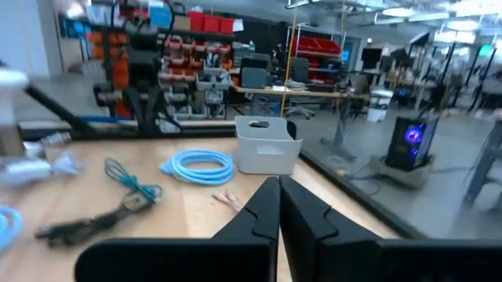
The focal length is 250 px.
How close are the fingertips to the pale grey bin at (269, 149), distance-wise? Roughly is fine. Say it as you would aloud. Forty centimetres
